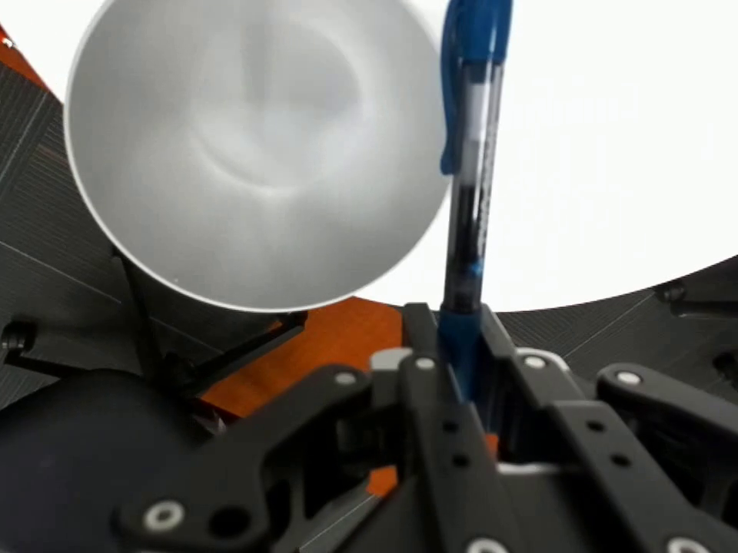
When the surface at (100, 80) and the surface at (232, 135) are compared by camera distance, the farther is the surface at (232, 135).
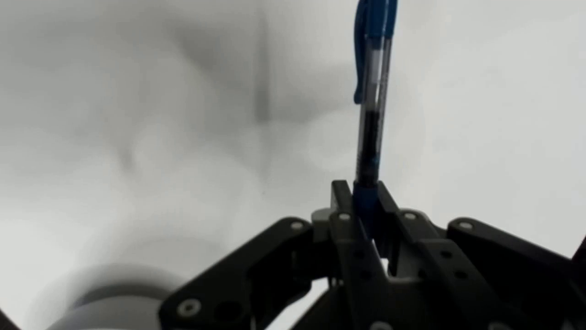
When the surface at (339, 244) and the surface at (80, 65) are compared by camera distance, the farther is the surface at (80, 65).
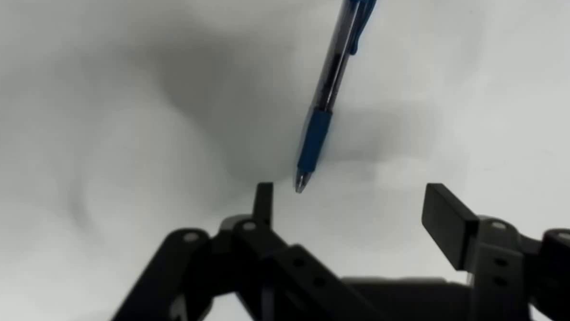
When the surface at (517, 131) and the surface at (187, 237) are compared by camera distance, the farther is the surface at (517, 131).
